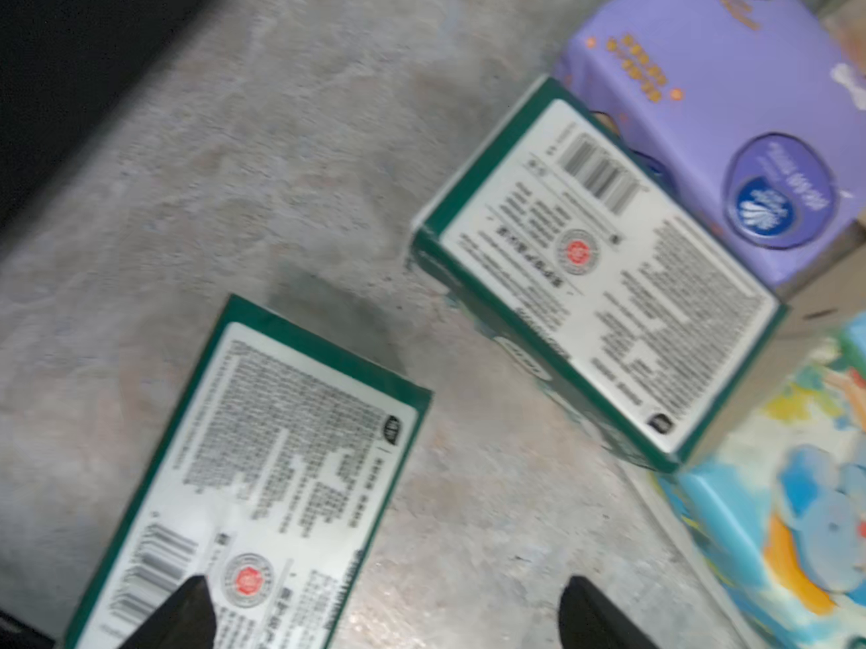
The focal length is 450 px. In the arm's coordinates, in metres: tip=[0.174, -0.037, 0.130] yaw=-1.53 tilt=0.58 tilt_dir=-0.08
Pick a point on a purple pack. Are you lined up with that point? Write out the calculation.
Purple pack: at (706, 67)
Where the gripper would land: (369, 498)
Error right in the image: about 0.141 m
Error up in the image: about 0.167 m
Image right, in the arm's axes = (cos(yaw), sin(yaw)) = (cos(-1.53), sin(-1.53)) = (0.041, -0.999)
Image up, in the arm's axes = (-sin(yaw), cos(yaw)) = (0.999, 0.041)
Move = error right * image right + error up * image up = 0.141 * (0.041, -0.999) + 0.167 * (0.999, 0.041) = (0.173, -0.134) m
Goal = tip + move = (0.174, -0.037) + (0.173, -0.134) = (0.347, -0.171) m
Distance to move = sqrt(0.173^2 + (-0.134)^2) = 0.219 m
Lined up (within 0.02 m)? 0.219 >= 0.02, so no
